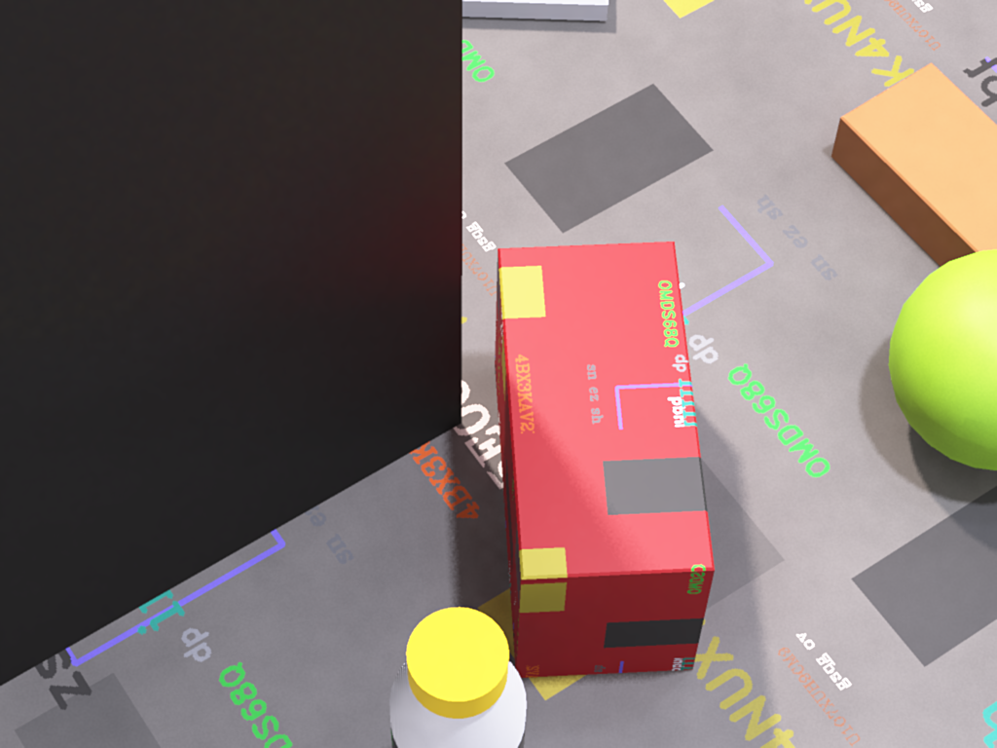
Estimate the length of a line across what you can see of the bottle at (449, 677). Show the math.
Actual span ≈ 3.8 cm
Opposite edges: (395, 677), (520, 677)
Apparent span = 520 − 395 = 125 px
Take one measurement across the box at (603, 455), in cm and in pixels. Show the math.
Actual span ≈ 14.9 cm
Opposite edges: (589, 244), (618, 672)
Apparent span = √((618 − 589)² + (672 − 244)²) = 429 px
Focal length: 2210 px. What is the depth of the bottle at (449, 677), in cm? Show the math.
Depth = focal length × actual span / apparent span = 2210 × 3.8 / 125 = 67.2 cm
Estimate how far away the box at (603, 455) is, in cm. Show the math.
Depth = focal length × actual span / apparent span = 2210 × 14.9 / 429 = 76.8 cm
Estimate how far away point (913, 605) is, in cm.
78.9
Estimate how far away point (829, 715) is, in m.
0.766
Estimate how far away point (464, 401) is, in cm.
83.0
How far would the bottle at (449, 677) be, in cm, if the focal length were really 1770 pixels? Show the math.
Depth = focal length × actual span / apparent span = 1770 × 3.8 / 125 = 53.8 cm
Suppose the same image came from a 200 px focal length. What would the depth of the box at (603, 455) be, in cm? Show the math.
Depth = focal length × actual span / apparent span = 200 × 14.9 / 429 = 6.9 cm
